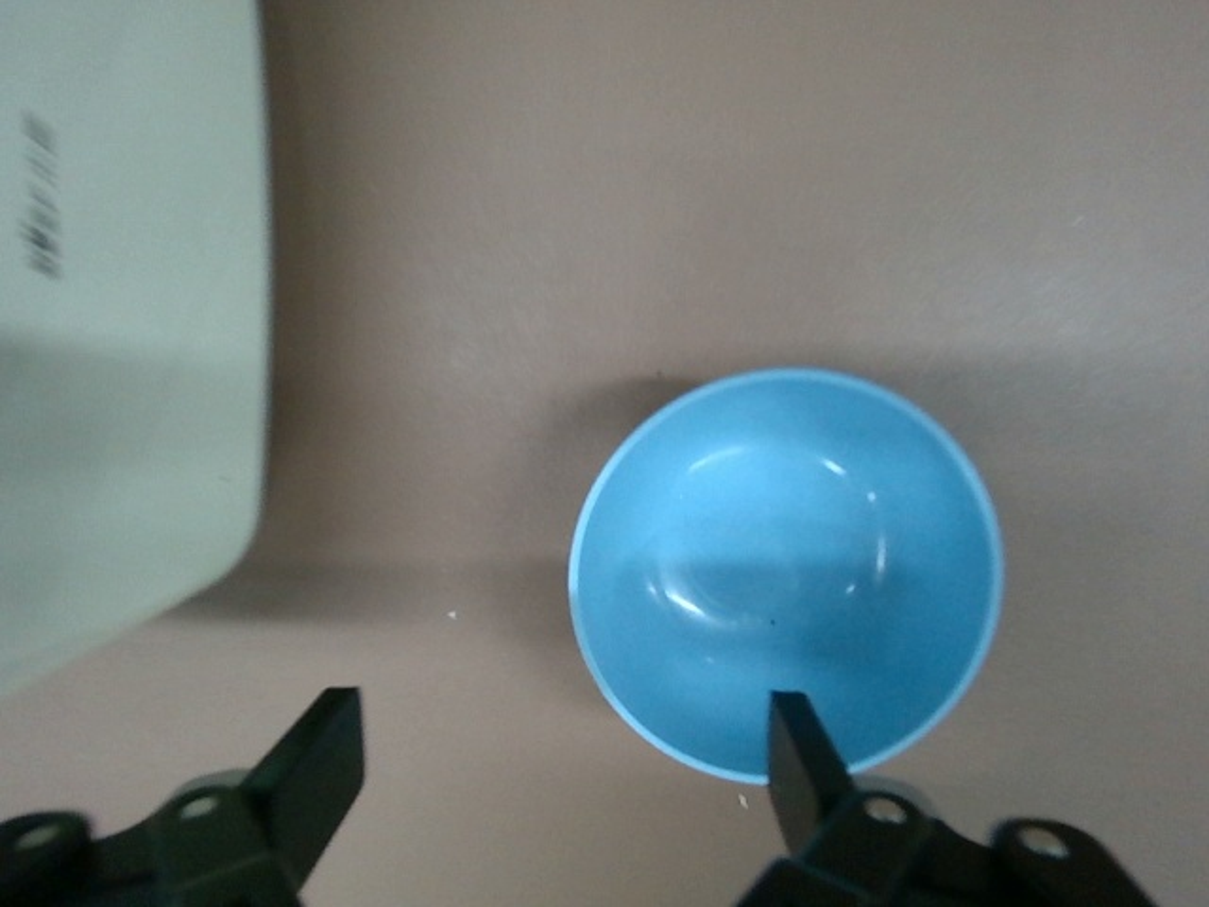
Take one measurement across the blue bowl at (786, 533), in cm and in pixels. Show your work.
Physical span ≈ 13.6 cm
Opposite edges: (570, 602), (999, 545)
Apparent span = sqrt((999 - 570)^2 + (602 - 545)^2) = 433 px
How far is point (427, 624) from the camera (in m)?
0.28
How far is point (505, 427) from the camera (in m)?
0.27
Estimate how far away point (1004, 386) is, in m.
0.27
